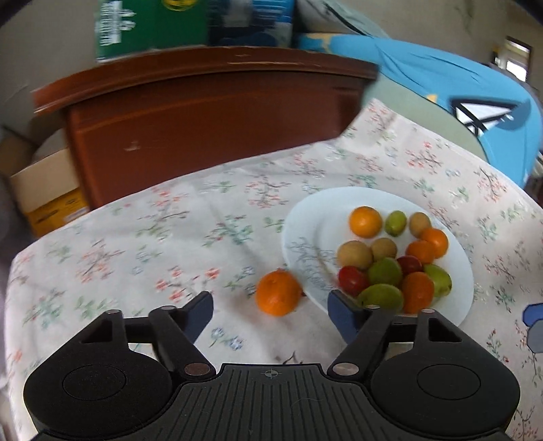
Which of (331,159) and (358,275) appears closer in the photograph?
(358,275)

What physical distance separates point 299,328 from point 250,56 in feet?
0.899

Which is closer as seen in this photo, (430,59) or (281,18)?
(430,59)

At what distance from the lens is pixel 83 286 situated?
0.594 ft

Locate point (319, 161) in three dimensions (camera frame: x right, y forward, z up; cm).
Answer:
(7.1, 37.1, 11.1)

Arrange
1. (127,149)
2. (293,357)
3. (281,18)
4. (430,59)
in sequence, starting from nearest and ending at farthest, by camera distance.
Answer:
(293,357)
(127,149)
(430,59)
(281,18)

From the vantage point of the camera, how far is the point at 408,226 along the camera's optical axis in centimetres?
26.3

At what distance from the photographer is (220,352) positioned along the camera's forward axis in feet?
0.518

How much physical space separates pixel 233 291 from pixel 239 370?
0.452 ft

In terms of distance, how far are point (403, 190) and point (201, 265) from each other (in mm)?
292

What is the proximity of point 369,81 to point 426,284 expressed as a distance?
386 millimetres

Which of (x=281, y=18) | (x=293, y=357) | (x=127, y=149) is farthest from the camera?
(x=281, y=18)

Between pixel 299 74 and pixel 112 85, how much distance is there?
235 mm

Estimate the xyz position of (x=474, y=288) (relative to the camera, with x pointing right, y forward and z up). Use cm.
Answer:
(21.7, 20.3, -5.7)

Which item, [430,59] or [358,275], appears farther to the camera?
[430,59]

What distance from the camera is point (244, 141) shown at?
321mm

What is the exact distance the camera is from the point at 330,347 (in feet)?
0.542

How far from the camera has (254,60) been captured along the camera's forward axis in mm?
235

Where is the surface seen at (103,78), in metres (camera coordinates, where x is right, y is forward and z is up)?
(-0.155, 0.160, 0.143)

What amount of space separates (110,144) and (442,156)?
440 mm

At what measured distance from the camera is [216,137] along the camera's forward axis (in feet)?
0.957

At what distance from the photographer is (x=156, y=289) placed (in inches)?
7.52

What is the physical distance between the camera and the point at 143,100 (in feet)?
0.682
